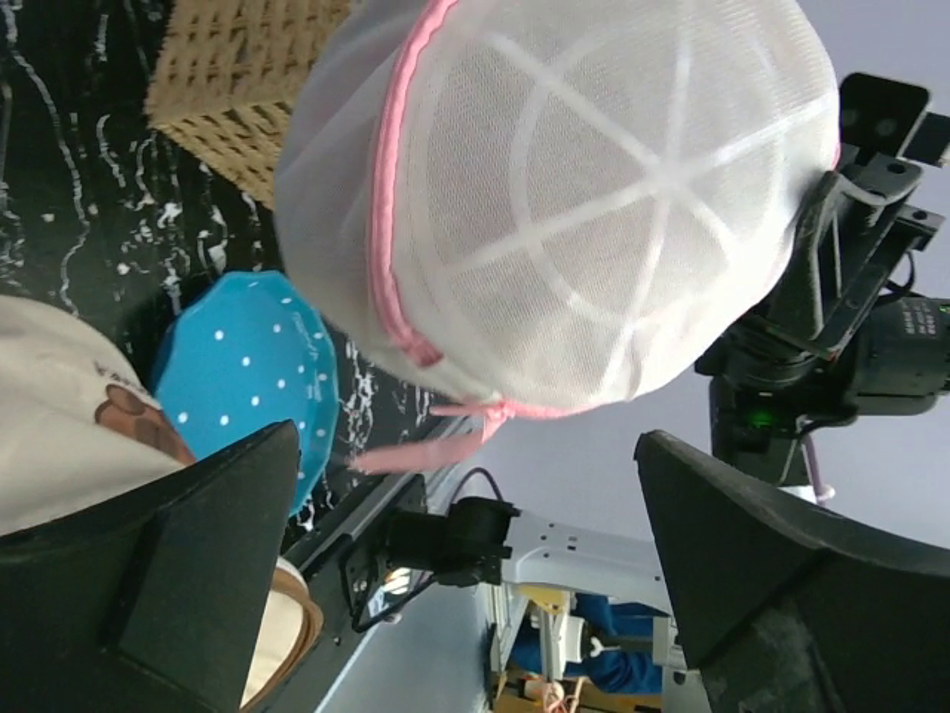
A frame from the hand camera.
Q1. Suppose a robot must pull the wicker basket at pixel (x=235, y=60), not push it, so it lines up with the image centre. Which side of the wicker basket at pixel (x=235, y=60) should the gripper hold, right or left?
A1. right

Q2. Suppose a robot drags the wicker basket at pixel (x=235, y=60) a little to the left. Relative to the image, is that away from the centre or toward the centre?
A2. away from the centre

